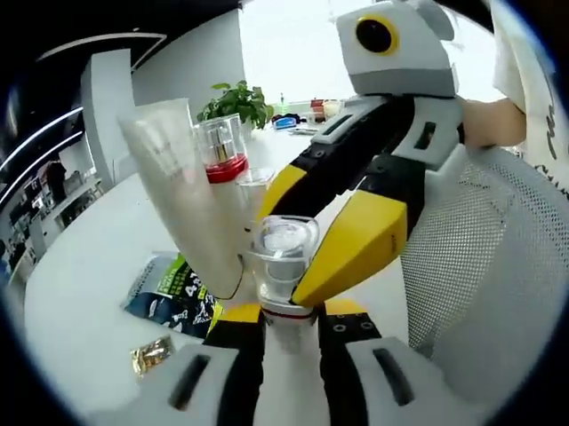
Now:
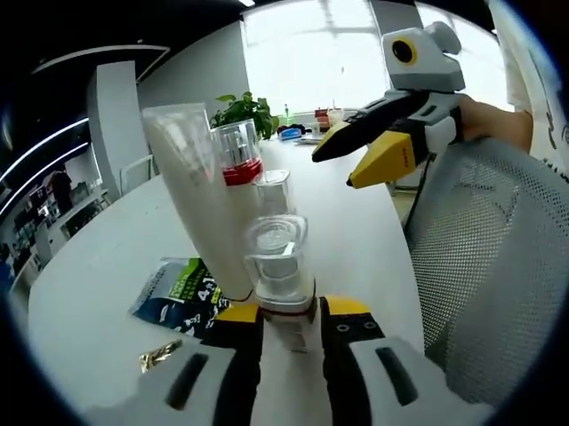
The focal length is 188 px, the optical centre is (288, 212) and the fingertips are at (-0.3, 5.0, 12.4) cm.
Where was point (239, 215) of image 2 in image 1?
[222, 213]
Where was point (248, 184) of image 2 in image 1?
[232, 182]
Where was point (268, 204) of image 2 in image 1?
[251, 204]
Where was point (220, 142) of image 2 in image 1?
[204, 138]
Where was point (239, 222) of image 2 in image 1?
[222, 220]
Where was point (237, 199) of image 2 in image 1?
[221, 197]
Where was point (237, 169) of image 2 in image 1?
[221, 166]
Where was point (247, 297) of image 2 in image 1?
[232, 296]
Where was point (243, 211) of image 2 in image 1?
[226, 210]
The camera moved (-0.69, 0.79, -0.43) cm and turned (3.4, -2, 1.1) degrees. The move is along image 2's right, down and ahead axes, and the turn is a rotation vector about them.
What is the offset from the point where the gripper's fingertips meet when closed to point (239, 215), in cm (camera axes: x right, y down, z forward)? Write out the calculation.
Same point in image 1: (222, 213)
Lens distortion: too large to triangulate
Depth ≈ 14.3 cm
Right of the camera = (x - centre x) * depth / focal length = (239 - 288) * 14.3 / 188 = -3.7 cm
Down from the camera = (y - centre y) * depth / focal length = (215 - 212) * 14.3 / 188 = 0.2 cm
Offset = (right, down, depth) - fingertips = (-3.7, 0.2, 14.3) - (-0.3, 5.0, 12.4) = (-3.4, -4.8, 1.9) cm
Would the fingertips close on that exact spot? no
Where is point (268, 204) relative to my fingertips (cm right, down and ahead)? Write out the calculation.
Same point in image 1: (251, 204)
Lens distortion: small
Without the rotation = (251, 204) rotated by (-3.4, 2, -1.1) degrees = (258, 216)
Disparity in y = 216 - 204 = 12 px
Pixels from centre = 216 - 212 = 4 px
Depth = (focal length * move down - pixels from centre * move ahead) / disparity = (188 * 0.79 - 4 * (-0.43)) / 12 = (148.52 - (-1.72)) / 12 = 150.24 / 12 = 12.5 cm
Right of the camera = (x - centre x) * depth / focal length = (268 - 288) * 12.5 / 188 = -1.3 cm
Down from the camera = (y - centre y) * depth / focal length = (204 - 212) * 12.5 / 188 = -0.5 cm
Offset = (right, down, depth) - fingertips = (-1.3, -0.5, 12.5) - (-0.3, 5.0, 12.4) = (-1.0, -5.5, 0.1) cm
Would the fingertips close on that exact spot? no
